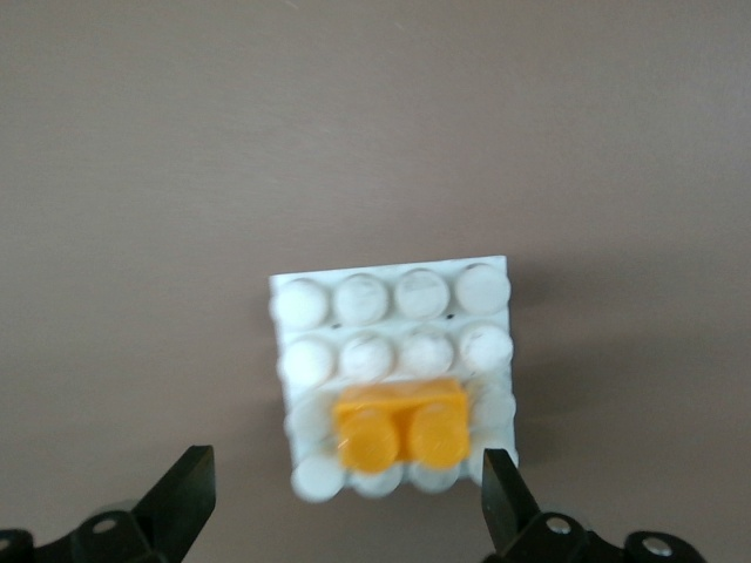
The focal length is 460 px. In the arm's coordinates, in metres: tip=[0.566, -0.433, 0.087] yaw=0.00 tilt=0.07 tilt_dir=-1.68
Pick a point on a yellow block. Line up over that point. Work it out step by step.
Yellow block: pixel (400, 421)
Going straight down, the gripper lands at: (357, 404)
Error right in the picture: about 0.020 m
Error up in the picture: about -0.007 m
Picture right, in the arm's axes = (cos(yaw), sin(yaw)) = (cos(0.00), sin(0.00)) = (1.000, 0.000)
Picture up, in the arm's axes = (-sin(yaw), cos(yaw)) = (0.000, 1.000)
Move = error right * picture right + error up * picture up = 0.020 * (1.000, 0.000) + (-0.007) * (0.000, 1.000) = (0.020, -0.007) m
Goal = tip + move = (0.566, -0.433) + (0.020, -0.007) = (0.586, -0.440) m
Distance to move = sqrt(0.020^2 + (-0.007)^2) = 0.021 m
Lined up already (within 0.02 m)? 0.021 >= 0.02, so no
